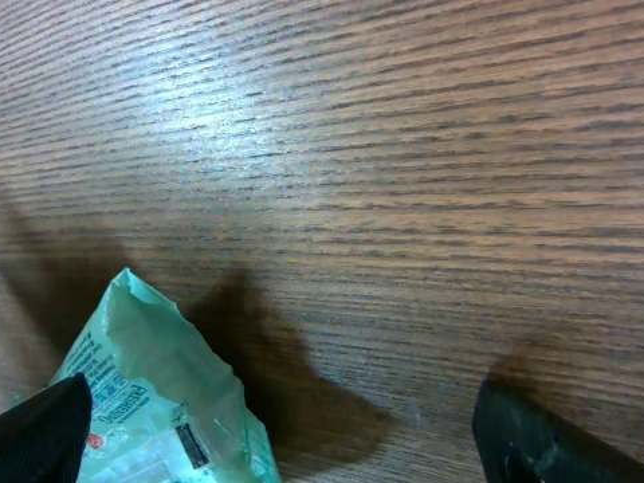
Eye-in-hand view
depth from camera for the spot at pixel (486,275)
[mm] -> 95
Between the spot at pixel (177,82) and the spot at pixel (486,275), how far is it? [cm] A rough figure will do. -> 9
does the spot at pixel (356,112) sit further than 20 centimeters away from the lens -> No
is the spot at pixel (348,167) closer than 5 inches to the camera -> Yes
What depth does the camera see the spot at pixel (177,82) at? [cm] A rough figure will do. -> 11
